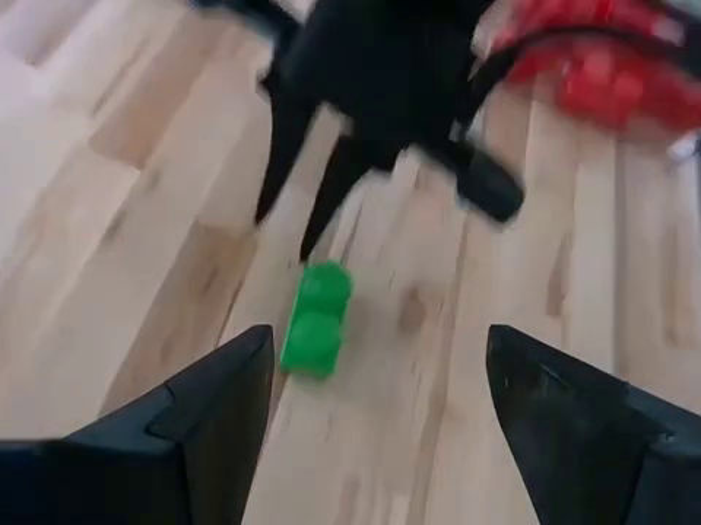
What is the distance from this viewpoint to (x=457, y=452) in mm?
284

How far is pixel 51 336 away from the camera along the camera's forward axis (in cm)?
24.8

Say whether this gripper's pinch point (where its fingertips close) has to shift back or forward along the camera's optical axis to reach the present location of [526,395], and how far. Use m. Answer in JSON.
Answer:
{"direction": "back", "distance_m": 0.021}

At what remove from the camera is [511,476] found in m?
0.288

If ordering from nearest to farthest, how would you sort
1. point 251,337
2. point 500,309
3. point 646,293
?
point 251,337, point 500,309, point 646,293

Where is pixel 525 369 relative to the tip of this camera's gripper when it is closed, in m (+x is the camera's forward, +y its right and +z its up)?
(-0.021, 0.024, 0.000)

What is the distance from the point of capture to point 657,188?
43.5 cm

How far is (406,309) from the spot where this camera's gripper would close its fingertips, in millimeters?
207

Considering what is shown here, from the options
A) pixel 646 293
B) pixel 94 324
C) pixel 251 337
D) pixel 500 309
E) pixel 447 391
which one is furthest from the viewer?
pixel 646 293

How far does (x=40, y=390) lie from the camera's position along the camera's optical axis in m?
0.237

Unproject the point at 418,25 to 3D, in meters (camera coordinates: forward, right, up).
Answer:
(0.186, 0.027, 0.093)

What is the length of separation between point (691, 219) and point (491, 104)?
21.1cm

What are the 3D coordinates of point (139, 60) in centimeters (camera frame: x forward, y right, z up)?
(33.4, -15.1, 14.4)

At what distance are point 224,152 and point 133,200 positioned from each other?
0.225ft

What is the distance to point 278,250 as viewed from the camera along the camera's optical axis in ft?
1.001

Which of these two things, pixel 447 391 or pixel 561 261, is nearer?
pixel 447 391

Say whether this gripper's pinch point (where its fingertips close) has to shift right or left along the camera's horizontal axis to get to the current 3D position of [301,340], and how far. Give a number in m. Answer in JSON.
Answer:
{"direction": "left", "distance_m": 0.034}

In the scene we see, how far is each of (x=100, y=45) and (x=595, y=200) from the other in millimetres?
406

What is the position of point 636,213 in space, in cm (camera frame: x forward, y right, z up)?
(41.3, 24.8, 4.2)

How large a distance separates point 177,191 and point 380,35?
0.174m

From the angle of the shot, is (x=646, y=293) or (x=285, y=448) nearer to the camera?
(x=285, y=448)

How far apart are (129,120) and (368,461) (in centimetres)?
26.6

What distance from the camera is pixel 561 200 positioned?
39.5 cm

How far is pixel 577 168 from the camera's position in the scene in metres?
0.416

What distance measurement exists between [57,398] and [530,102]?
1.410 feet

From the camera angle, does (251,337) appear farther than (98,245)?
No

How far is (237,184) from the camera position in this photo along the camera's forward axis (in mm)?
316
